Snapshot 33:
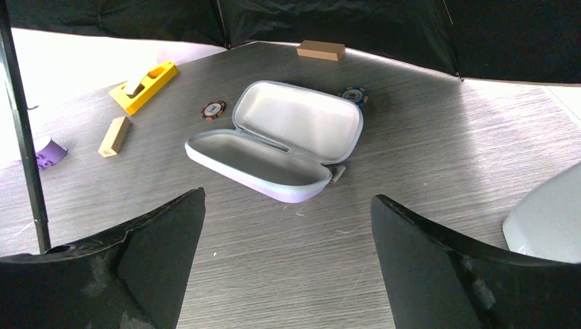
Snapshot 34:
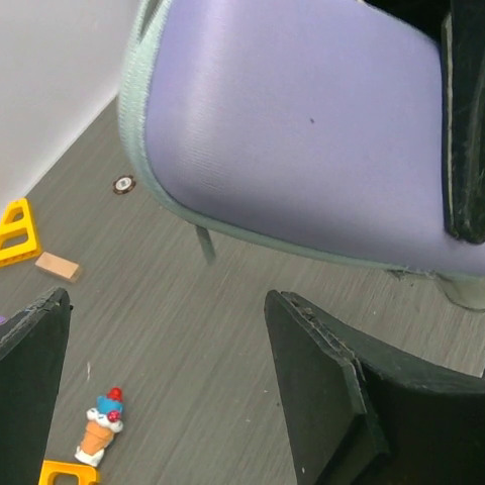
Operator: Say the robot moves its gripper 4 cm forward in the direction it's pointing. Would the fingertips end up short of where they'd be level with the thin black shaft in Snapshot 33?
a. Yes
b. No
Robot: a. Yes
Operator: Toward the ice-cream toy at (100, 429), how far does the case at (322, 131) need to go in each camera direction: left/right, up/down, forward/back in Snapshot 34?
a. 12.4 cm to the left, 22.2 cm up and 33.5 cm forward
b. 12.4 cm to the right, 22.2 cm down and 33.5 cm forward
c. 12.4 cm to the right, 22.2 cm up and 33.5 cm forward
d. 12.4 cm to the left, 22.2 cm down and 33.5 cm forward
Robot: d. 12.4 cm to the left, 22.2 cm down and 33.5 cm forward
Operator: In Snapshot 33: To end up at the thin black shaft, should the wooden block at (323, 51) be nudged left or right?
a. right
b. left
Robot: b. left
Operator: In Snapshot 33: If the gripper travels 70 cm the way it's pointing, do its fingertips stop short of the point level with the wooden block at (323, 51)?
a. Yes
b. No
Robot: b. No
